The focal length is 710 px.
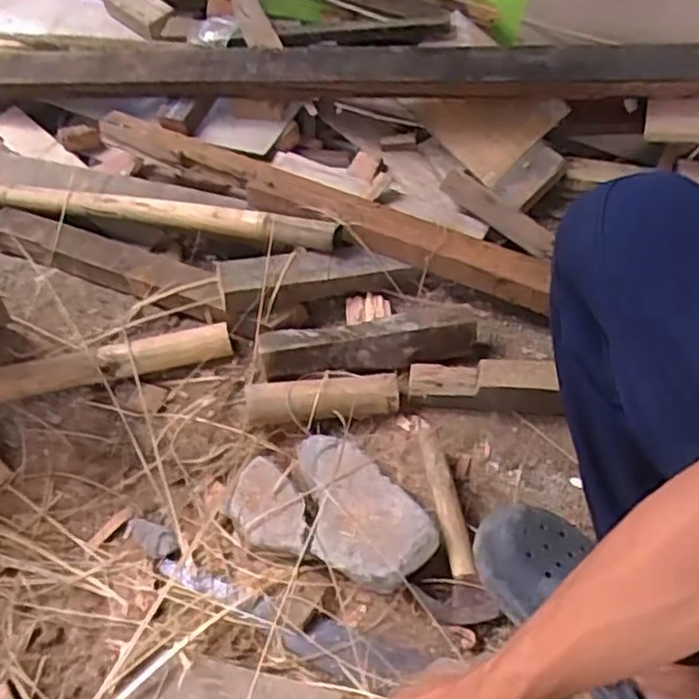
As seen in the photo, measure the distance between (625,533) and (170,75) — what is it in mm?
941

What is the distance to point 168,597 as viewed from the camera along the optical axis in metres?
0.763

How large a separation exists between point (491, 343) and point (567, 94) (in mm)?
378

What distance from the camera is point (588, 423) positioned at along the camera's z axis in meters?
0.525

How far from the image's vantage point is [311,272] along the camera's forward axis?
926 mm

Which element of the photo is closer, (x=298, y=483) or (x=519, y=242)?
(x=298, y=483)

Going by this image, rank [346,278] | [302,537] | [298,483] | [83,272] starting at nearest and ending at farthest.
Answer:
[302,537] → [298,483] → [346,278] → [83,272]

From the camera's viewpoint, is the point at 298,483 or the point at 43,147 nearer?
the point at 298,483

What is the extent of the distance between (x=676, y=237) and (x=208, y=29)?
0.935m

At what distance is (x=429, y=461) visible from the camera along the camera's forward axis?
2.648 ft

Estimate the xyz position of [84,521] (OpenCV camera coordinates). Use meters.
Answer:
(-0.316, 0.206, 0.852)

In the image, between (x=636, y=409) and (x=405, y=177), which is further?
(x=405, y=177)

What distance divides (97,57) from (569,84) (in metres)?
0.728

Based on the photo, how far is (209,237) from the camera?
102.5 cm

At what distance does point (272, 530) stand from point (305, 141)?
643 mm

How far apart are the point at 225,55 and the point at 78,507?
673 mm

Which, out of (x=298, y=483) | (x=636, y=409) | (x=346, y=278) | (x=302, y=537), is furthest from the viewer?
(x=346, y=278)

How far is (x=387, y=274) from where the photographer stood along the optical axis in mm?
956

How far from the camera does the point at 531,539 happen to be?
71.9cm

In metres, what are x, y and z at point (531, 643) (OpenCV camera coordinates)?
(0.110, 0.177, 0.430)

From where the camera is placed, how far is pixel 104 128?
1.063 metres

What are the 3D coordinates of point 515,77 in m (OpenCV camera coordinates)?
(0.233, -0.381, 0.999)

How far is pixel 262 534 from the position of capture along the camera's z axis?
2.460ft
